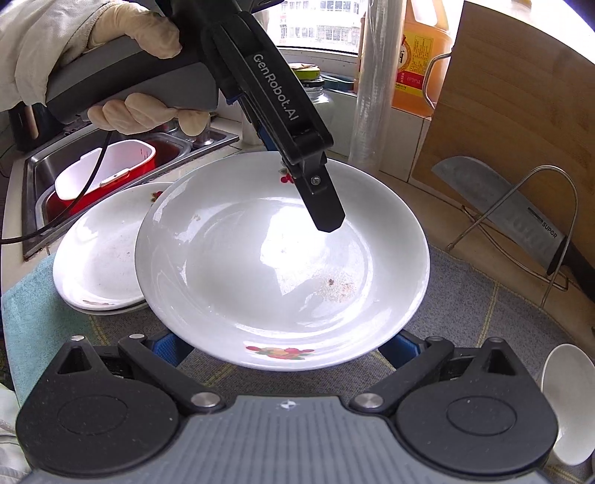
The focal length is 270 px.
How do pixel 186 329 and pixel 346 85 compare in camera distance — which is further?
pixel 346 85

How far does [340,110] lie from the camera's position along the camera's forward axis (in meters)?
0.39

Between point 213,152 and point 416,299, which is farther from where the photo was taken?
point 213,152

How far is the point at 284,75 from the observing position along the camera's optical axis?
92mm

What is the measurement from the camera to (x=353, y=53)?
0.43 m

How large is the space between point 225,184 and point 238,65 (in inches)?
4.09

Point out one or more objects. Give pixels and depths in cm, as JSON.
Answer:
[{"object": "white fruit-printed ceramic plate", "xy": [282, 260], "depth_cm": 16.9}]

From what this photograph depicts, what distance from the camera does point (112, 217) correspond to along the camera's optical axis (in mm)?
284

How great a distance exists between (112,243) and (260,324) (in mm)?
237

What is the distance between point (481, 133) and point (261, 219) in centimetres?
24.8

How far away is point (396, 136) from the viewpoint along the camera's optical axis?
1.166ft

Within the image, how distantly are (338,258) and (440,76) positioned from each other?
32.4 cm

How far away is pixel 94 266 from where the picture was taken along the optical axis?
245 mm

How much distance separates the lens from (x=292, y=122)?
97 millimetres

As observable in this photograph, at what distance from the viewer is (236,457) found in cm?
4.0

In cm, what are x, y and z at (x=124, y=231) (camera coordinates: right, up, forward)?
(-19.5, 2.9, 28.9)

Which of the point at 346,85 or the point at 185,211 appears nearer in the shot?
the point at 185,211

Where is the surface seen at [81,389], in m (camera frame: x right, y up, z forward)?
(-0.051, -0.033, 0.049)
